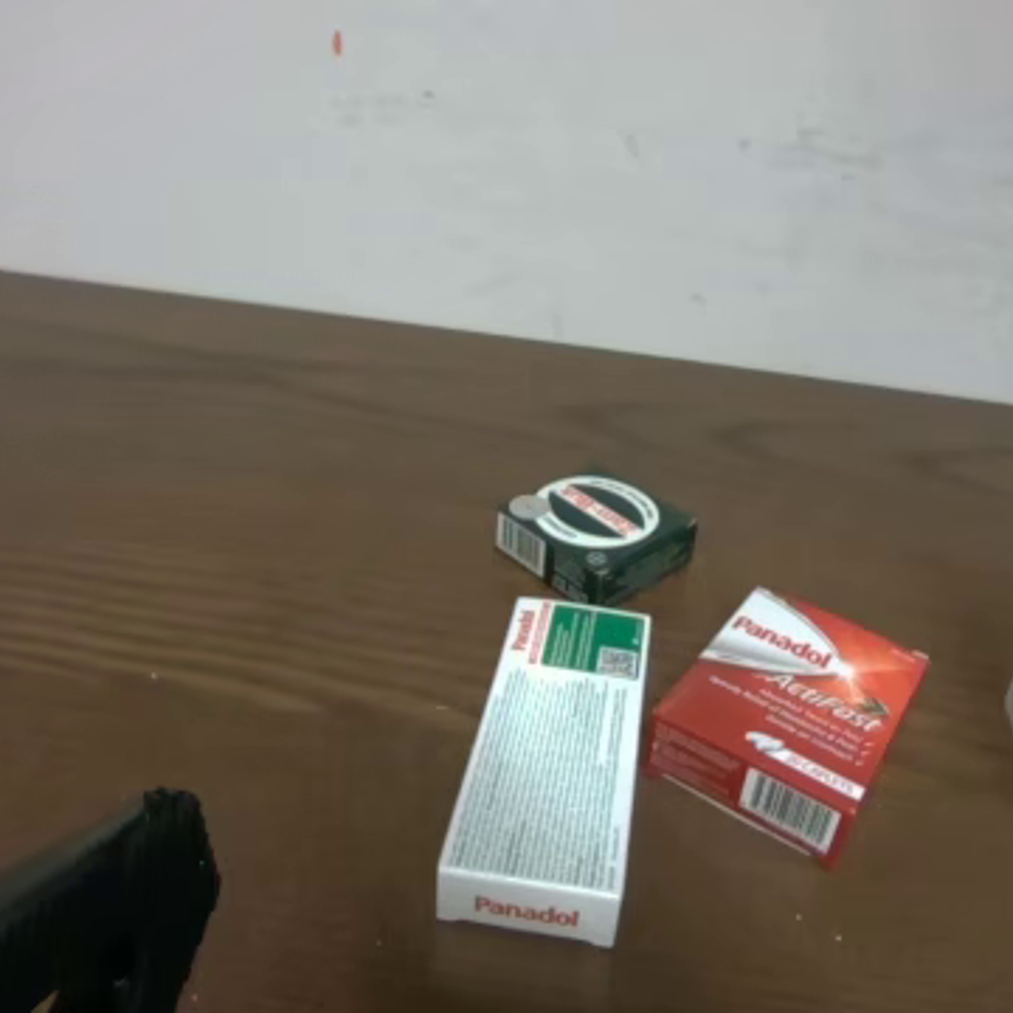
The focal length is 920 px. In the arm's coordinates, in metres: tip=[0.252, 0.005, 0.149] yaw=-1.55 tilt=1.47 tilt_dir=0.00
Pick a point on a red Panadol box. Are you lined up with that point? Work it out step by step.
Red Panadol box: at (780, 713)
Spot straight below the gripper: below the picture
Gap right in the picture ≈ 0.071 m
Gap up in the picture ≈ 0.158 m
Picture right, in the arm's axes = (cos(yaw), sin(yaw)) = (cos(-1.55), sin(-1.55)) = (0.021, -1.000)
Picture up, in the arm's axes = (-sin(yaw), cos(yaw)) = (1.000, 0.021)
Move = gap right * picture right + gap up * picture up = 0.071 * (0.021, -1.000) + 0.158 * (1.000, 0.021) = (0.159, -0.068) m
New position = tip + move = (0.252, 0.005) + (0.159, -0.068) = (0.411, -0.063) m
Length of the move = sqrt(0.159^2 + (-0.068)^2) = 0.173 m
Lined up (within 0.02 m)? 0.173 >= 0.02, so no
